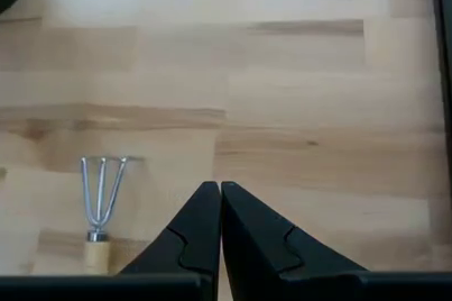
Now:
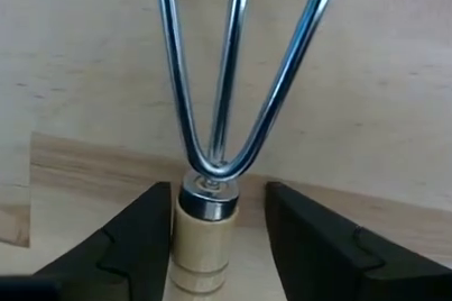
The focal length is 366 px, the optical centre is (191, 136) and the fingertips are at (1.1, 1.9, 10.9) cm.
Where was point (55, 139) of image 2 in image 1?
[49, 230]
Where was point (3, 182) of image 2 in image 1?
[25, 251]
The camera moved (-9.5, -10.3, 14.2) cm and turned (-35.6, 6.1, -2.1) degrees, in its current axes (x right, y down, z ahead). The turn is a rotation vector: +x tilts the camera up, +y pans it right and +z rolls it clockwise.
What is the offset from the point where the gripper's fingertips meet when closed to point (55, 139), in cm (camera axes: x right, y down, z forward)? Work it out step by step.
In image 1: (49, 230)
Lens distortion: small
With the camera's turn undone = (49, 230) rotated by (35.6, -6.1, 2.1) degrees = (-6, -14)
Disparity in y = -14 - 139 = -153 px
Pixels from centre = -14 - 136 = -150 px
Depth = (focal length · move down - pixels from centre · move ahead) / disparity = (366 · (-10.3) - (-150) · 14.2) / (-153) = (-3769.8 - (-2130)) / (-153) = -1639.8 / (-153) = 10.7 cm
Right of the camera = (x - centre x) · depth / focal length = (55 - 191) · 10.7 / 366 = -4.0 cm
Down from the camera = (y - centre y) · depth / focal length = (139 - 136) · 10.7 / 366 = 0.1 cm
Offset = (right, down, depth) - fingertips = (-4.0, 0.1, 10.7) - (1.1, 1.9, 10.9) = (-5.1, -1.8, -0.2) cm
Would the fingertips close on that exact spot? no
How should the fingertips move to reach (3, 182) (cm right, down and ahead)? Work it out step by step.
In image 1: (25, 251)
Lens distortion: small
With the camera's turn undone = (25, 251) rotated by (35.6, -6.1, 2.1) degrees = (-27, 8)
Disparity in y = 8 - 182 = -174 px
Pixels from centre = 8 - 136 = -128 px
Depth = (focal length · move down - pixels from centre · move ahead) / disparity = (366 · (-10.3) - (-128) · 14.2) / (-174) = (-3769.8 - (-1817.6)) / (-174) = -1952.2 / (-174) = 11.2 cm
Right of the camera = (x - centre x) · depth / focal length = (3 - 191) · 11.2 / 366 = -5.8 cm
Down from the camera = (y - centre y) · depth / focal length = (182 - 136) · 11.2 / 366 = 1.4 cm
Offset = (right, down, depth) - fingertips = (-5.8, 1.4, 11.2) - (1.1, 1.9, 10.9) = (-6.9, -0.5, 0.3) cm
Would the fingertips close on that exact spot? no
